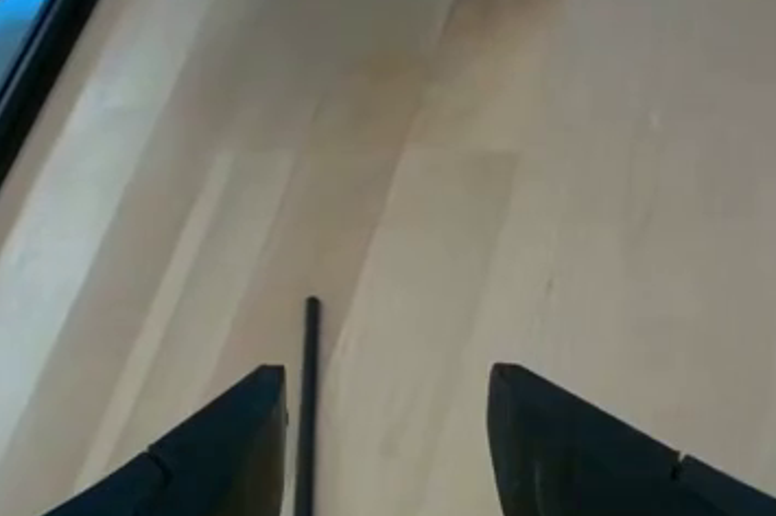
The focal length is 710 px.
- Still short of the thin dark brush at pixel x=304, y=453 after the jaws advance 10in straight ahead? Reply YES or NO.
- NO.
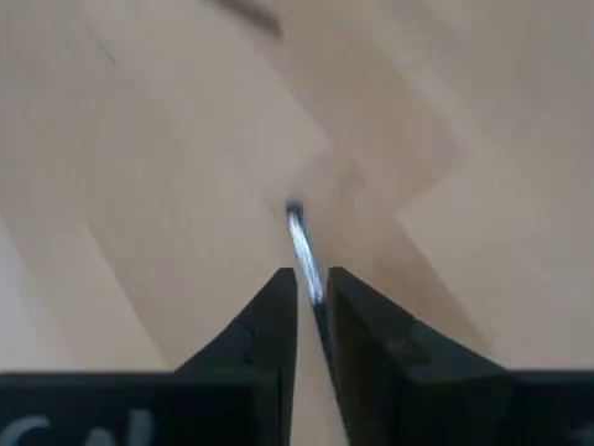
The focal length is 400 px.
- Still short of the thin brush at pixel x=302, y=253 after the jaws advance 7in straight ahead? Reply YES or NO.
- NO.
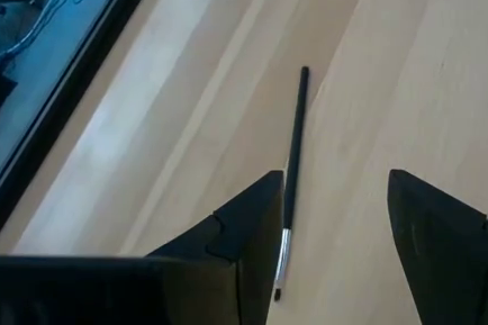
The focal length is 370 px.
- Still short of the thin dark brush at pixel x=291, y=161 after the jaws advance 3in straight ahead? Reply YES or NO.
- YES.
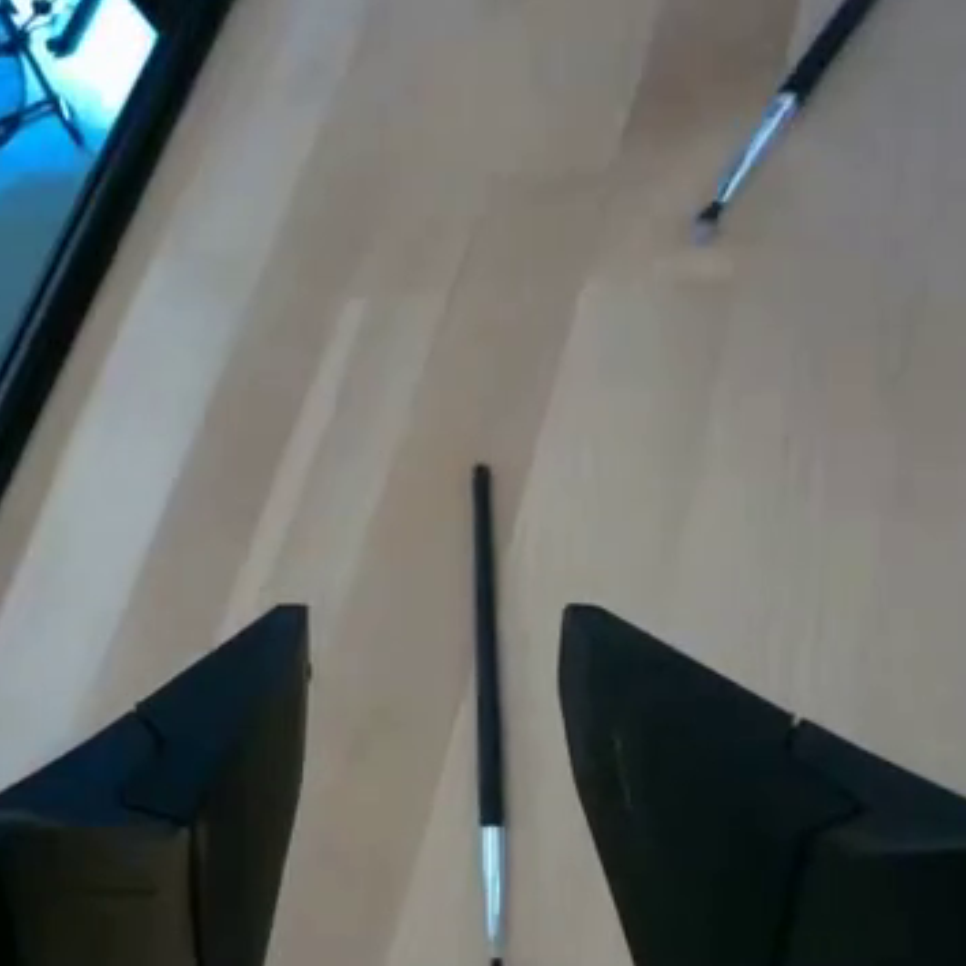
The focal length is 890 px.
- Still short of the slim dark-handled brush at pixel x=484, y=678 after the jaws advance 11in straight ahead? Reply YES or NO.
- NO.
